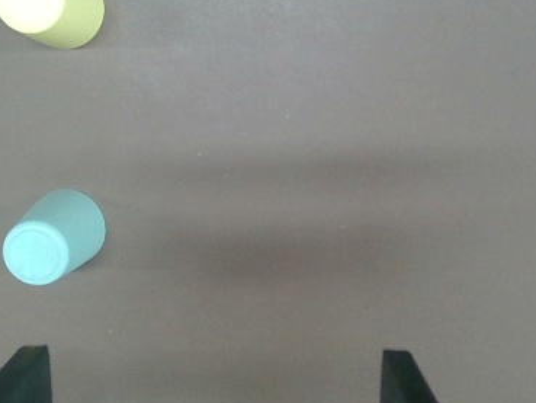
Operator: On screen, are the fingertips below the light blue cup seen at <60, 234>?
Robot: yes
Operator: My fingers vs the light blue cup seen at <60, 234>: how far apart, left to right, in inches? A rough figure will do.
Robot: left 6
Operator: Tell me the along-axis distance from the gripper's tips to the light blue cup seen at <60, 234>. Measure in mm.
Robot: 301
